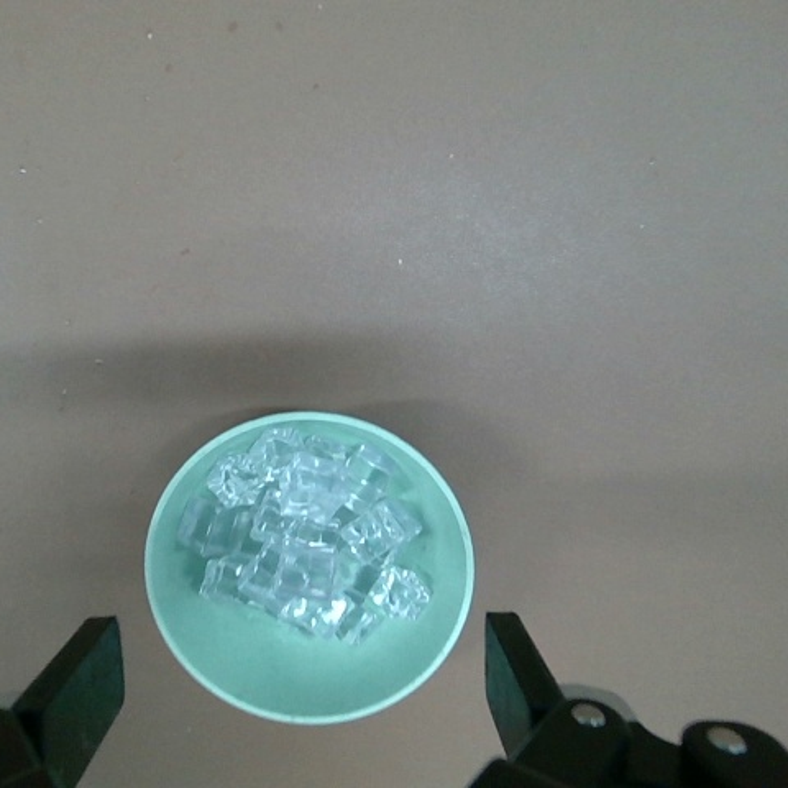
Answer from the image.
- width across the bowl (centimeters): 13.5
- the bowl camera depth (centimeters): 28.7
